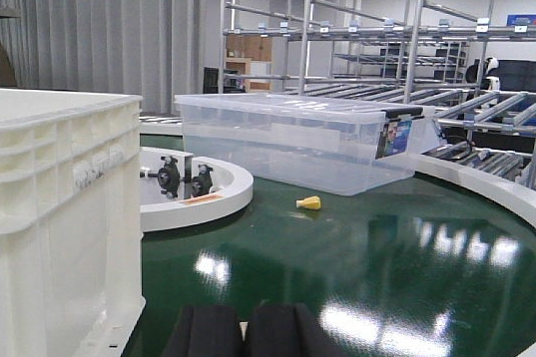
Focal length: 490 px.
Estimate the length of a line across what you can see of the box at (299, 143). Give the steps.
Real size ≈ 60.5 cm
Endpoints: (184, 134), (407, 152)
Apparent size = √((407 - 184)² + (152 - 134)²) = 224 px
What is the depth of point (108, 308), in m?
0.476
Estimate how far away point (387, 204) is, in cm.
97.9
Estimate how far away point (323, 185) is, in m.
1.106
